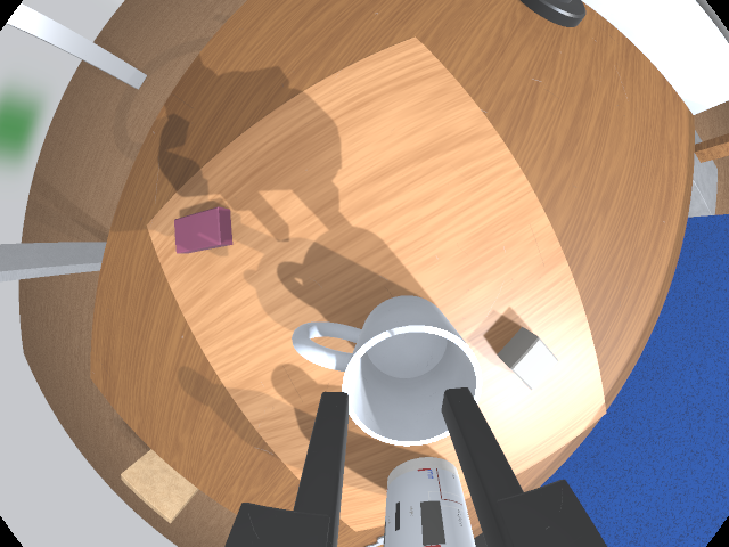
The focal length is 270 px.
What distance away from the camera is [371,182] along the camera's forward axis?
187mm

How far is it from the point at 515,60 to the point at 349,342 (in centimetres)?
28.6

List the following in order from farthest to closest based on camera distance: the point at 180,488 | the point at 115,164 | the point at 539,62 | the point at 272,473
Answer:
the point at 115,164
the point at 180,488
the point at 272,473
the point at 539,62

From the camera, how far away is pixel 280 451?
0.215 metres

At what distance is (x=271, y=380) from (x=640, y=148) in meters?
0.430

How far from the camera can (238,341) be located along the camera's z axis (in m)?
0.209

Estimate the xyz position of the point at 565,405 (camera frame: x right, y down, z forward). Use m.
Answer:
(0.187, 0.122, 0.184)

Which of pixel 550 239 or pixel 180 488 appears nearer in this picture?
pixel 550 239

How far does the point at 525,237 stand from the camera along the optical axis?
0.178 m

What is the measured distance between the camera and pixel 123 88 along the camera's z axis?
1.161m

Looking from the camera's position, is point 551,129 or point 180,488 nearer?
point 551,129

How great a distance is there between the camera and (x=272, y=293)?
0.201 m

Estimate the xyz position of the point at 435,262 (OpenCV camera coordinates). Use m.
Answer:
(0.050, -0.008, 0.187)

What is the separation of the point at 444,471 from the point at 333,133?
11.39 inches

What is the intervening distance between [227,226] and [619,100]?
40.5cm

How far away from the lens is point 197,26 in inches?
41.94

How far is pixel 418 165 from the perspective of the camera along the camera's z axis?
0.183 meters
